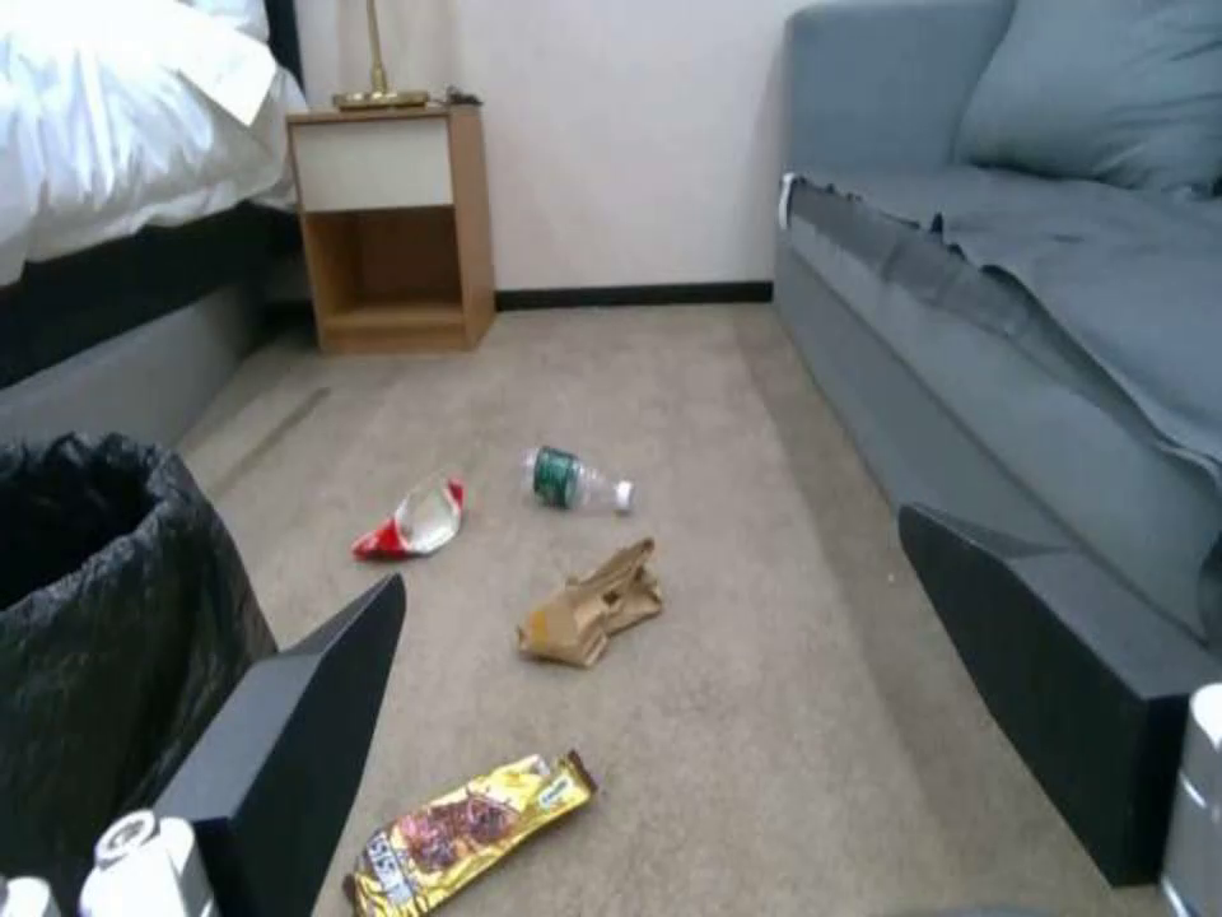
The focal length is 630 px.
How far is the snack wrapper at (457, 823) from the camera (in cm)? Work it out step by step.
Real span ≈ 6.7 cm
Opposite edges: (440, 797), (488, 869)
Apparent span = √((488 − 440)² + (869 − 797)²) = 87 px
Depth = focal length × real span ÷ apparent span = 630 × 6.7 ÷ 87 = 48.5 cm
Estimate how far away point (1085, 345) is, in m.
0.466
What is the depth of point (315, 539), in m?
0.896
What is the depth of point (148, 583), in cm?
35.2
